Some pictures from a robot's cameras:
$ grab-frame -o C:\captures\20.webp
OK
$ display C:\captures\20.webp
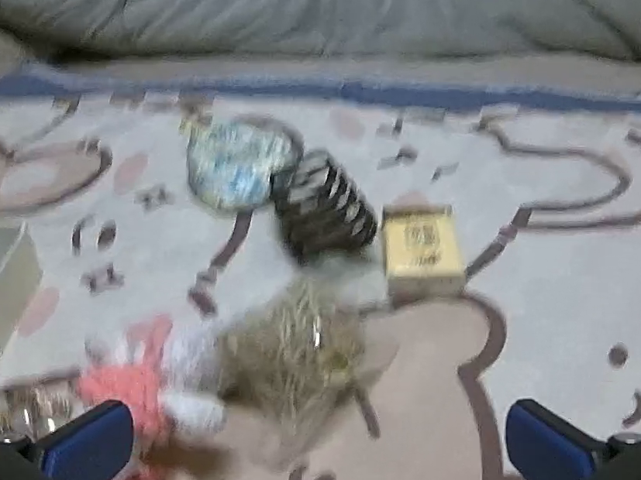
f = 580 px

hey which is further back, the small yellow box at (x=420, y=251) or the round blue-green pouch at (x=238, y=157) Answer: the round blue-green pouch
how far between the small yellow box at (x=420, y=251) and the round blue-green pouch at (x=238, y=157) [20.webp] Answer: 17.4 cm
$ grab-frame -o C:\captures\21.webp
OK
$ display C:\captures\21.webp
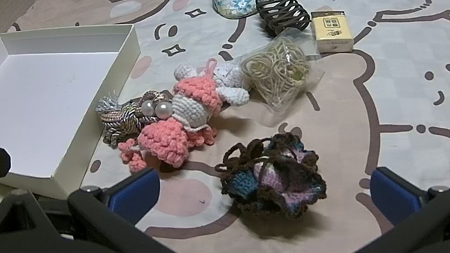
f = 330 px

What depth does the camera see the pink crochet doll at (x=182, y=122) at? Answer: 32.0 cm
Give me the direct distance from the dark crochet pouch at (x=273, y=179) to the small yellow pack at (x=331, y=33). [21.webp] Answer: 25.1 cm
